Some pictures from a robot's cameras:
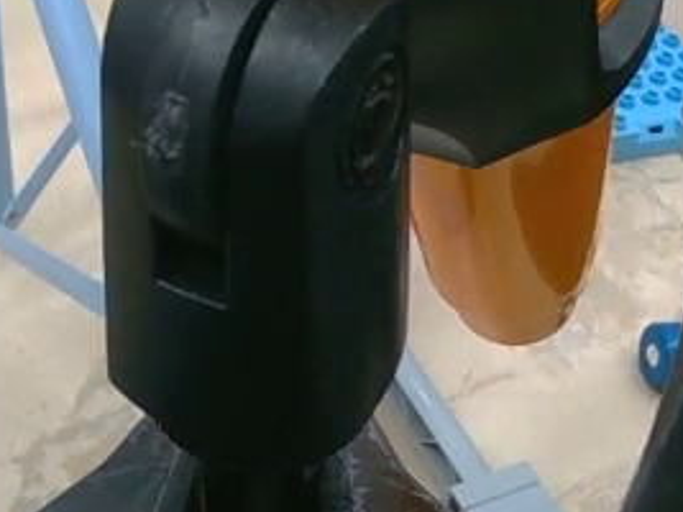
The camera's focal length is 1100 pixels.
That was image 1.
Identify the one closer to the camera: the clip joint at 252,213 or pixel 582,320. the clip joint at 252,213
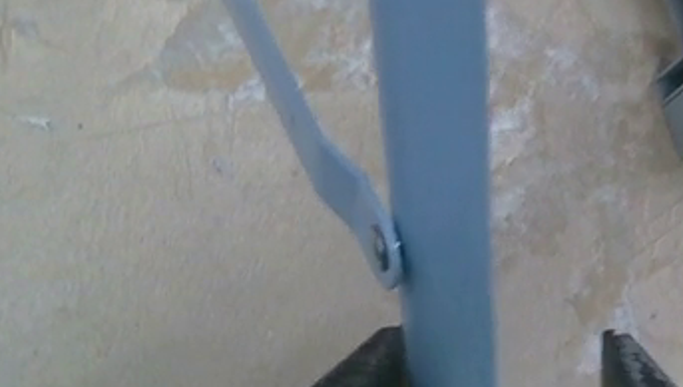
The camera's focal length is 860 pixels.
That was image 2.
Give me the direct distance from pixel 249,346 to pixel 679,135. 14.1 cm
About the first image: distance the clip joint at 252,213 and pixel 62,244 41.8 cm
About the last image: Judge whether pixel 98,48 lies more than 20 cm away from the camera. yes
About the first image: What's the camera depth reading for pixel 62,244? 47.8 cm
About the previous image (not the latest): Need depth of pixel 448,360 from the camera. 46.0 cm
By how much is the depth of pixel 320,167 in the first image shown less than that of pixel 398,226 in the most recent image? 3.6 cm
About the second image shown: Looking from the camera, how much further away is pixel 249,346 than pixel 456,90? 12.4 cm
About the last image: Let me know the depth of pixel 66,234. 22.5 cm
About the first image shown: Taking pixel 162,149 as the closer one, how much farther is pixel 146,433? 4.5 cm
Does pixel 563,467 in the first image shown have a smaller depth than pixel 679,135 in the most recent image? no
